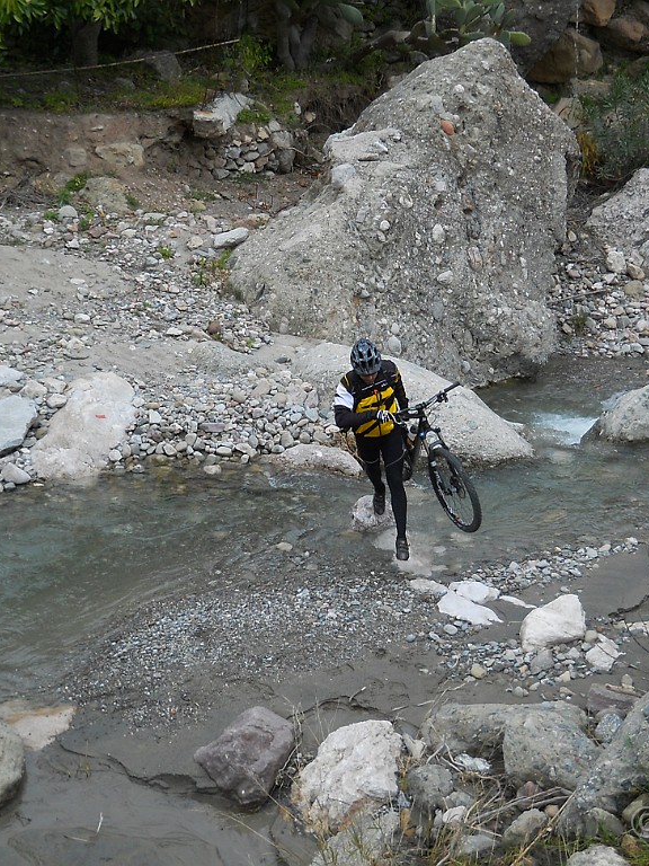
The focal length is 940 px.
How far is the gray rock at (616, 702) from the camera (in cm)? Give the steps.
Edge pixels: (587, 695), (638, 699)
Actual size: about 29.9 cm
Size in the image = sqrt((638 - 587)^2 + (699 - 695)^2) = 51 px
Distance from the camera = focal length * actual size / size in the image = 940 * 29.9 / 51 = 551.1 cm
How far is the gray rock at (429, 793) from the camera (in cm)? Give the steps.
Edge pixels: (430, 762), (430, 817)
Actual size: about 27.8 cm
Size in the image = 817 - 762 = 55 px
Distance from the camera = focal length * actual size / size in the image = 940 * 27.8 / 55 = 475.1 cm
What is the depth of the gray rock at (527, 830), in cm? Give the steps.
Edge pixels: (505, 847), (543, 811)
Actual size: about 24.2 cm
Size in the image = sqrt((543 - 505)^2 + (847 - 811)^2) = 52 px
Distance from the camera = focal length * actual size / size in the image = 940 * 24.2 / 52 = 437.5 cm
